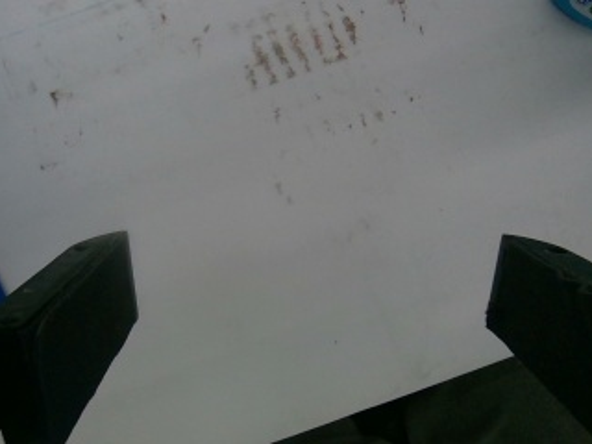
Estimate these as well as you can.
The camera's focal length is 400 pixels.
Find the depth of the spot at 265,345. I need it in cm. -> 26.4 centimeters
I'd like the distance from the camera to the spot at 2,161. I need it in cm. -> 23.0 centimeters
how far away is the spot at 234,409 from the camera in this shot
I need it in cm. -> 26.7 centimeters
How much distance lies between the spot at 67,278 and the spot at 91,333, point to point? I need it in cm. -> 1.2 centimeters
Determine whether the spot at 67,278 is located at a distance greater than 10 centimeters from the camera. Yes or no? -> No
Distance from camera: which is greater, the spot at 91,333 or the spot at 243,248? -> The spot at 243,248
how far is the spot at 2,161 from the spot at 243,248 in real life
I need it in cm. -> 15.4 centimeters
